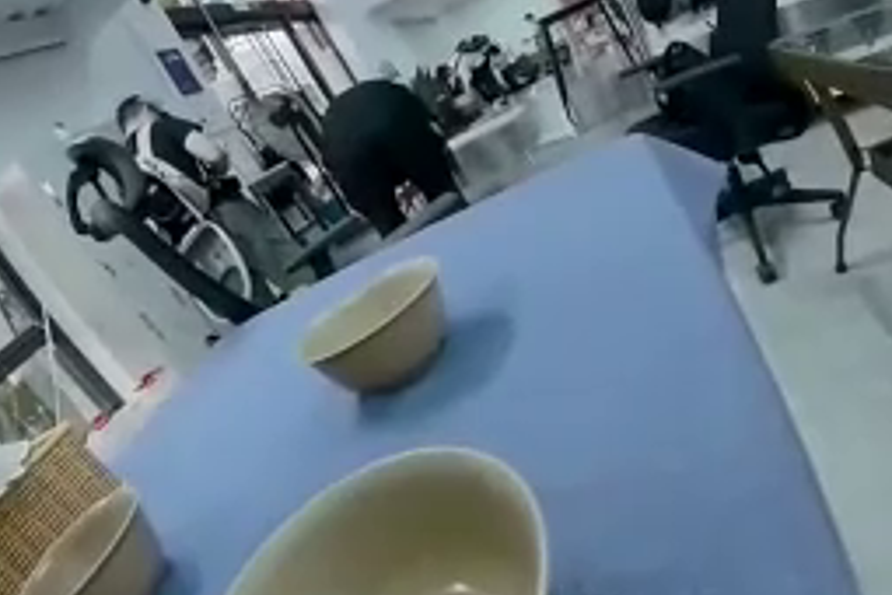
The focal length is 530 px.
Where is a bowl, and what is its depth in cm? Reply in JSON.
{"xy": [376, 341], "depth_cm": 31.0}
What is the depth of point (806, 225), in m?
1.61
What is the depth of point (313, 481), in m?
0.30
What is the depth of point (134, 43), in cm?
346.9
